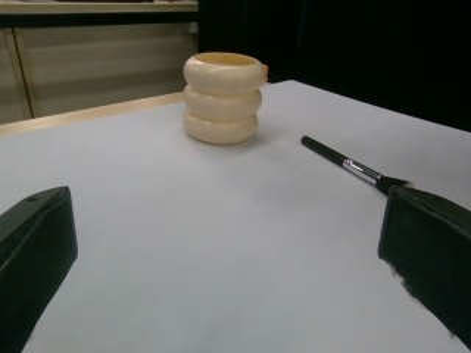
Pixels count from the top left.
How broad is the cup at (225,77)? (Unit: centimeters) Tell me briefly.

The true width of the cup at (225,77) is 9.6 cm.

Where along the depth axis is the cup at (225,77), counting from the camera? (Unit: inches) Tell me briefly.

The cup at (225,77) appears at a camera distance of 14.3 in.

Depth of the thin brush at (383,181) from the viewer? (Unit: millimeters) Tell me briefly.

The thin brush at (383,181) has a depth from the camera of 333 mm.

